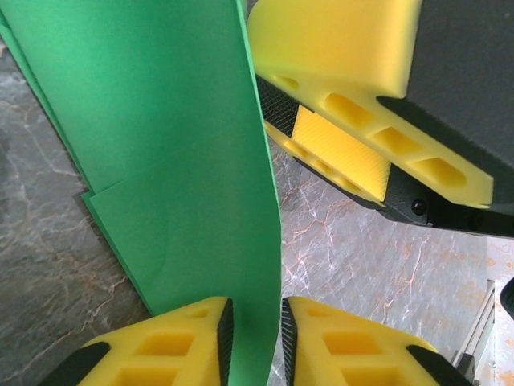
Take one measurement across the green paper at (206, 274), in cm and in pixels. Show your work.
Real size ≈ 4.1 cm
Endpoints: (146, 304), (280, 239)
Apparent size = √((280 - 146)² + (304 - 239)²) = 149 px
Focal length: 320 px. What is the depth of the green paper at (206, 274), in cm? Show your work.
Distance from the camera = focal length · real size / apparent size = 320 · 4.1 / 149 = 8.8 cm
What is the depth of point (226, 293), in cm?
8.9
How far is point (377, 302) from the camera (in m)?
0.200
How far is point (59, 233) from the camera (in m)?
0.072
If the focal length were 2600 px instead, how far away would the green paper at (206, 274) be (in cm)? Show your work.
Distance from the camera = focal length · real size / apparent size = 2600 · 4.1 / 149 = 71.5 cm
